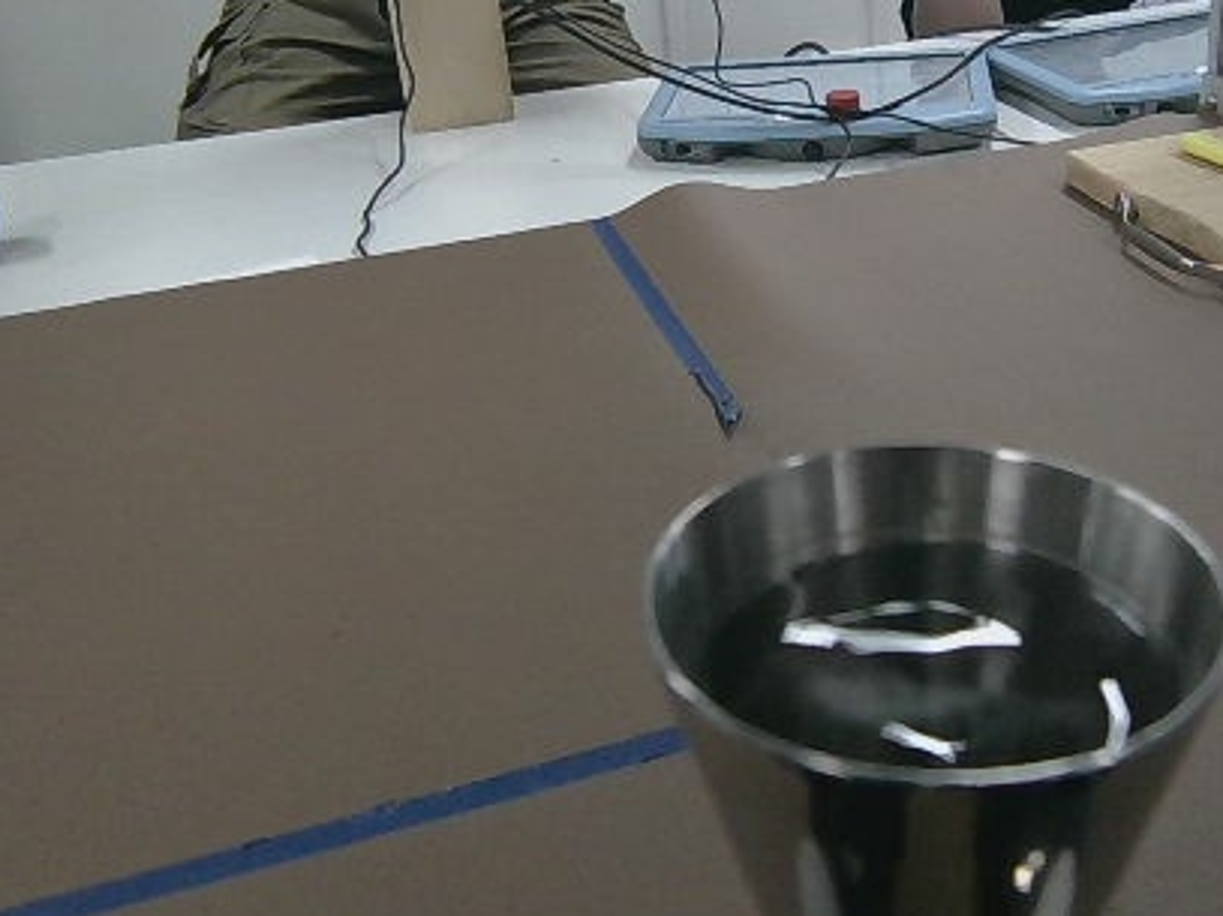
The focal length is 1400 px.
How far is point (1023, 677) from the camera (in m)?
0.221
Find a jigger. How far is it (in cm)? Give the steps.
Location: (905, 866)
Endpoints: (683, 725), (1194, 725)
Size in the image = 1194 - 683 = 511 px
Real size: about 6.8 cm
Distance = focal length * real size / size in the image = 1400 * 6.8 / 511 = 18.6 cm
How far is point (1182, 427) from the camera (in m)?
0.494
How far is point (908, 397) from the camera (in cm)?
52.4
